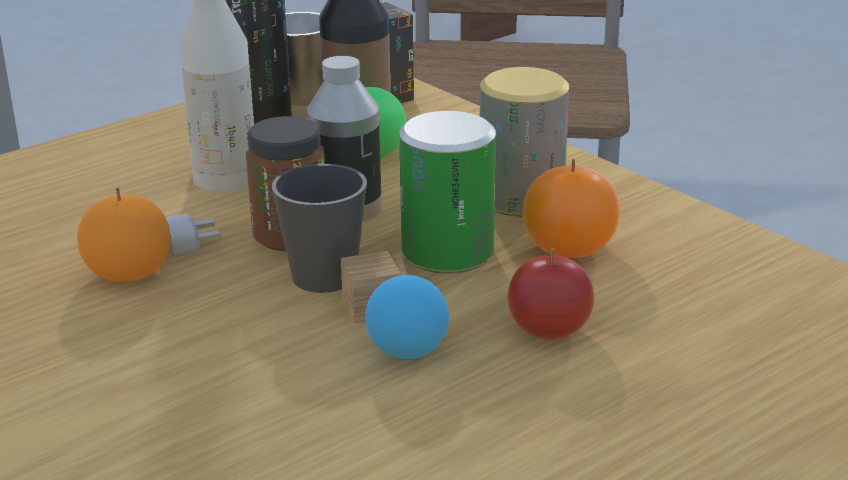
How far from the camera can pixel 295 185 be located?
0.997m

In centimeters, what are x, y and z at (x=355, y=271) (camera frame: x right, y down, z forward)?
(-5.0, 2.3, 94.2)

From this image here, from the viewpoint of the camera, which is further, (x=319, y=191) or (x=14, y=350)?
(x=319, y=191)

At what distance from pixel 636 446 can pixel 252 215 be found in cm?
38.7

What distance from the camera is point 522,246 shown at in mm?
1049

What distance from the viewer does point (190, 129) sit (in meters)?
1.132

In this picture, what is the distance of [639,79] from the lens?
369.7cm

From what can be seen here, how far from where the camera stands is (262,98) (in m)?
1.227

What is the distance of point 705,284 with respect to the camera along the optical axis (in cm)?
99.2

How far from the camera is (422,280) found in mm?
890

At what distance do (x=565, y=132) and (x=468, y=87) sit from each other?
1.334m

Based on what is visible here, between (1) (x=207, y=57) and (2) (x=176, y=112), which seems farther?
(2) (x=176, y=112)

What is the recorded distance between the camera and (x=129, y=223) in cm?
96.9

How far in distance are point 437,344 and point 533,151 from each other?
239 mm

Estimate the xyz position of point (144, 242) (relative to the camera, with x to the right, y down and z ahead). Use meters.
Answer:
(-0.210, 0.002, 0.972)

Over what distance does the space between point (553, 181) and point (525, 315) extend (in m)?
0.143

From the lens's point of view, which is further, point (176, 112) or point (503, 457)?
point (176, 112)
